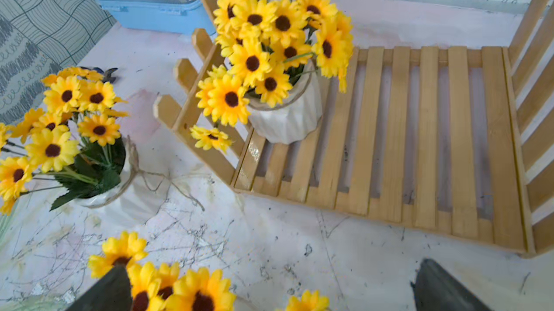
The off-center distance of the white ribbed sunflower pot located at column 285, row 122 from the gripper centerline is 0.016 m to the right.
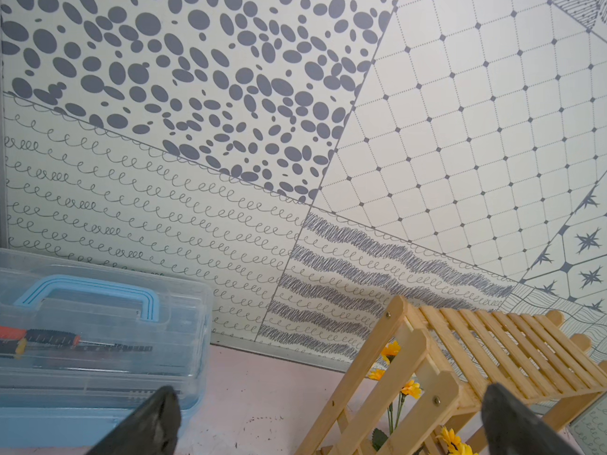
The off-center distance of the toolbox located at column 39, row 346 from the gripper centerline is 0.301 m to the left.
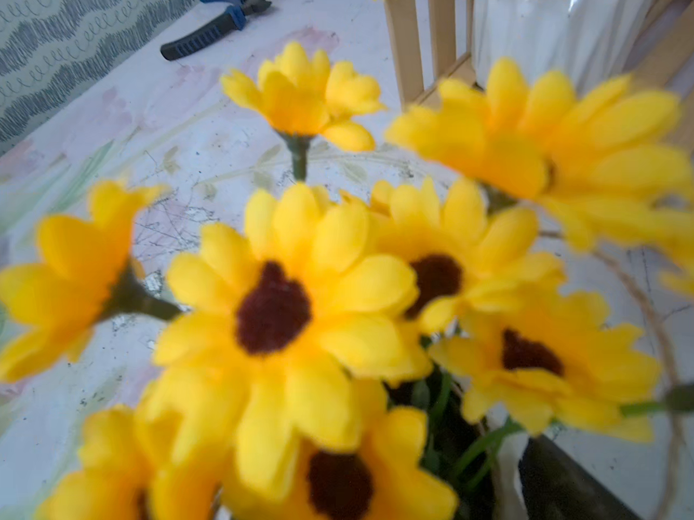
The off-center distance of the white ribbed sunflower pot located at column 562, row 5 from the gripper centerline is 0.107 m to the right.
